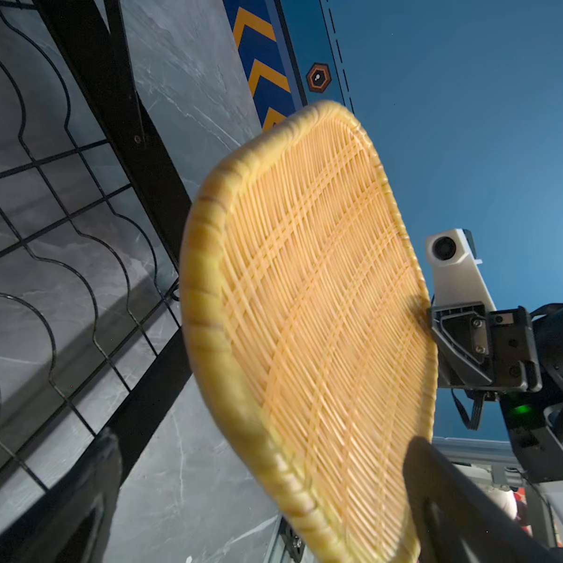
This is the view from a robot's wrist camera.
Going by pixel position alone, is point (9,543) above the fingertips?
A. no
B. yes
A
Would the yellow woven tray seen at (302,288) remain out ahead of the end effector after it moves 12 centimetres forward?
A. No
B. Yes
A
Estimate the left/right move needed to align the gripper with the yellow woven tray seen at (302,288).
Right: 0.7 inches.
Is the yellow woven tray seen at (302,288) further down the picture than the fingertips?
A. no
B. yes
A
